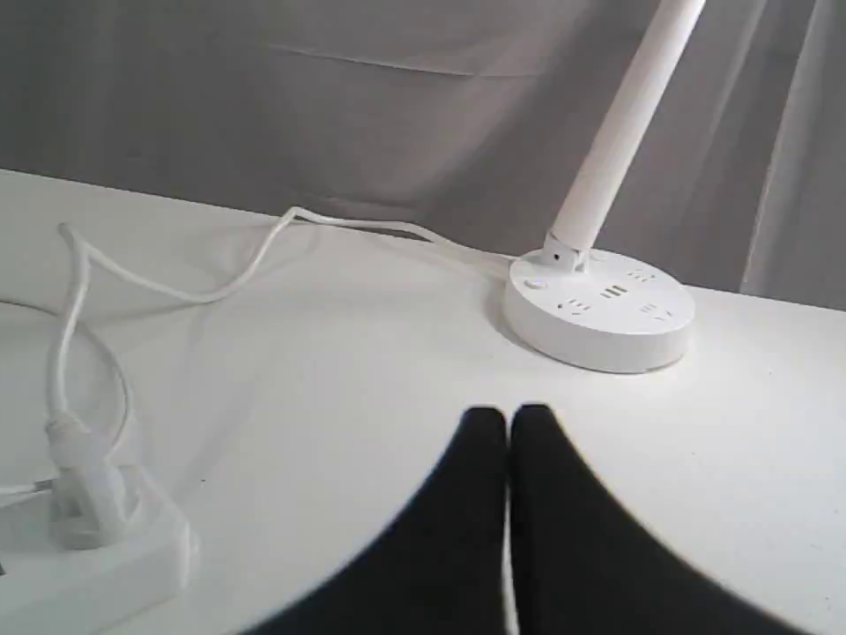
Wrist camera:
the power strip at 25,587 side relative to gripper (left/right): Left
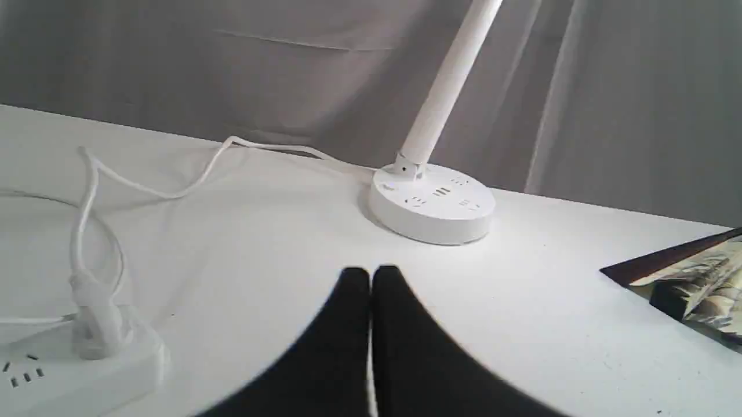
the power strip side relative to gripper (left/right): Left
